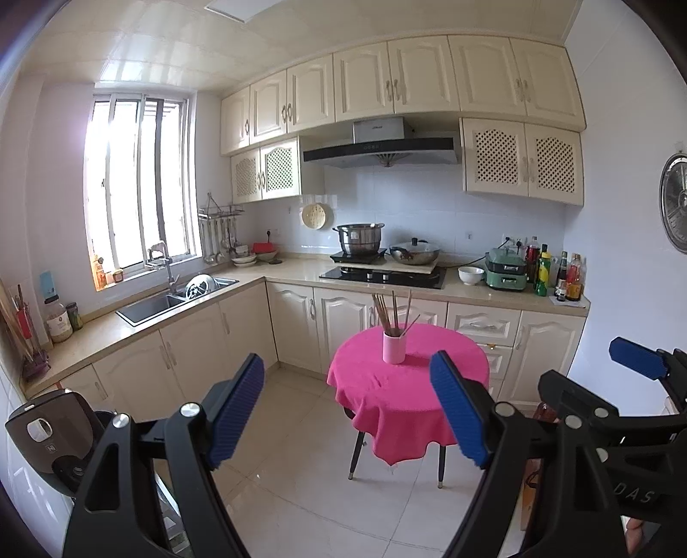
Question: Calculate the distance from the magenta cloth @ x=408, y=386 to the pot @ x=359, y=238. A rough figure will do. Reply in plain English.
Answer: roughly 105 cm

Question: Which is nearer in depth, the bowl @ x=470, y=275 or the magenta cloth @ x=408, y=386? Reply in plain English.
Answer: Looks like the magenta cloth.

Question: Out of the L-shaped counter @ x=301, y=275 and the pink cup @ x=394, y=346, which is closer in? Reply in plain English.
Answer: I'd say the pink cup.

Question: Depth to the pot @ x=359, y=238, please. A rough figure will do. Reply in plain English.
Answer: Its depth is about 161 cm.

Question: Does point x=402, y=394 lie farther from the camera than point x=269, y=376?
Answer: no

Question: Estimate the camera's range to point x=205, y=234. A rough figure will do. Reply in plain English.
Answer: Close to 187 cm.

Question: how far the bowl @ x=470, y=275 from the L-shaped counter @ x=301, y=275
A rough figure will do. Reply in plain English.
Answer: It's about 107 cm.

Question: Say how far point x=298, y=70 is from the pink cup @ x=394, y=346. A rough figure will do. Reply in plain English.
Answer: I get 182 cm.

